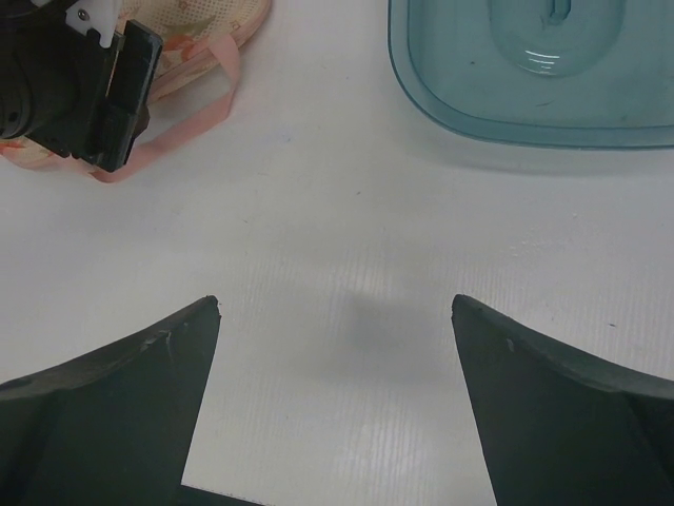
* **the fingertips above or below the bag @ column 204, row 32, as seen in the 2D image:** below
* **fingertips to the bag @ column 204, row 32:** 297mm
